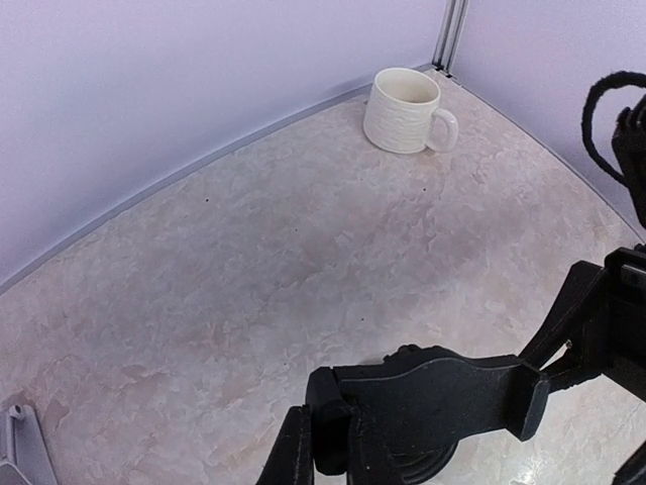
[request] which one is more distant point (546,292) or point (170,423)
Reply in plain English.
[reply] Checking point (546,292) against point (170,423), the farther from the camera turns out to be point (546,292).
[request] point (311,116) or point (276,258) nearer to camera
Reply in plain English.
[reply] Between point (311,116) and point (276,258), the one more in the foreground is point (276,258).
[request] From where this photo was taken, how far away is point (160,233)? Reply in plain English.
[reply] The camera sees point (160,233) at a depth of 39.5 cm.
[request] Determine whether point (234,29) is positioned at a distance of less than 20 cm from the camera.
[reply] no
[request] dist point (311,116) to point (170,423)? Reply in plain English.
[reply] From point (311,116) to point (170,423) it is 44.3 cm.
